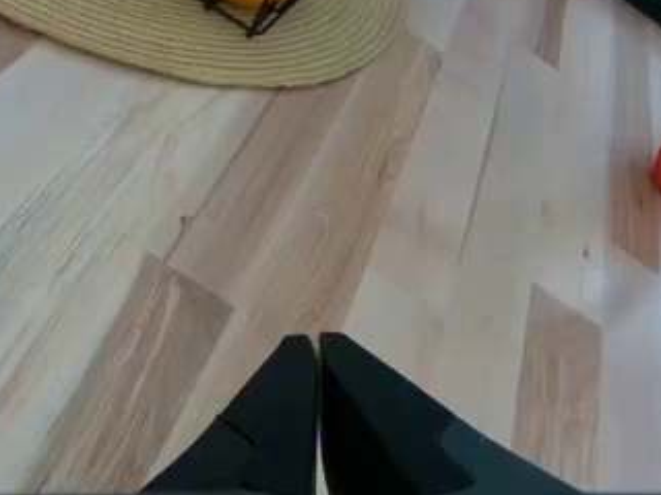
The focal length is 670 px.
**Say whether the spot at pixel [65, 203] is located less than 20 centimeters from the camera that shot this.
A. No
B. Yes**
A. No

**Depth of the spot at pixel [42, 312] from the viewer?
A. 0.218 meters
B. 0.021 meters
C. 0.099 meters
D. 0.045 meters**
A. 0.218 meters

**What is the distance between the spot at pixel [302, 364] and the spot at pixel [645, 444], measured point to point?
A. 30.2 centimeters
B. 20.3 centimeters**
A. 30.2 centimeters

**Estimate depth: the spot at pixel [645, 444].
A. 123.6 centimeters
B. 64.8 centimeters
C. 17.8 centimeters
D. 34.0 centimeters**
D. 34.0 centimeters

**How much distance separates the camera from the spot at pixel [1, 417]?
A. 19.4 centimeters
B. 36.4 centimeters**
A. 19.4 centimeters

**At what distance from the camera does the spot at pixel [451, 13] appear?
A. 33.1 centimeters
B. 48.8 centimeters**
B. 48.8 centimeters

